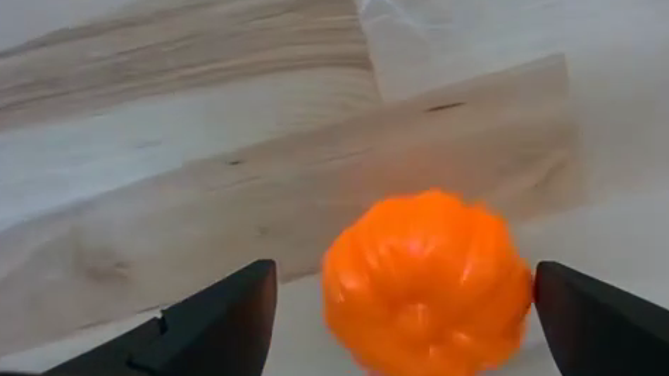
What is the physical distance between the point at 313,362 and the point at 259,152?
0.240ft

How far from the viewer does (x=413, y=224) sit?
98mm

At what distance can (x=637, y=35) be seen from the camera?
0.11 meters

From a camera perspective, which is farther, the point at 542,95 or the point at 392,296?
the point at 542,95

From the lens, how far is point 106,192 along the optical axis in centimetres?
14.0

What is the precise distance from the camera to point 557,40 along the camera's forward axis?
0.12 metres

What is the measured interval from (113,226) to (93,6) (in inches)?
2.46

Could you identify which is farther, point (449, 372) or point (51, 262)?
point (51, 262)

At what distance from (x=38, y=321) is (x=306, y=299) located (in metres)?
0.09

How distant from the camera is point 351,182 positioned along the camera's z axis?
0.432ft

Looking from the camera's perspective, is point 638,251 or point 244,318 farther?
point 638,251

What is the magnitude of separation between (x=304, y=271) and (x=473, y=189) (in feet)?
0.19

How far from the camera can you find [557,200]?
5.04 inches

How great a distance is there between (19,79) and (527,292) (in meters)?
0.14

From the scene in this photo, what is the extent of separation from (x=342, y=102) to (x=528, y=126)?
0.05 m

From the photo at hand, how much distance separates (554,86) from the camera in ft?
0.39

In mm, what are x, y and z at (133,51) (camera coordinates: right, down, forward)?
(-53, -36, 126)

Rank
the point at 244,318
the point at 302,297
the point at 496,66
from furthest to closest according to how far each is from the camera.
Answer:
the point at 302,297, the point at 496,66, the point at 244,318

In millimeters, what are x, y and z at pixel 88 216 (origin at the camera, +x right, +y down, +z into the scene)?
(-74, 9, 143)

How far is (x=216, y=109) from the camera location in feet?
0.42

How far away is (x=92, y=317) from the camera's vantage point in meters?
0.15

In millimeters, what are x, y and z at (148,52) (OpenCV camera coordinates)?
(-49, -36, 126)

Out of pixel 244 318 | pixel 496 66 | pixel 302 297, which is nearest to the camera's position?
pixel 244 318
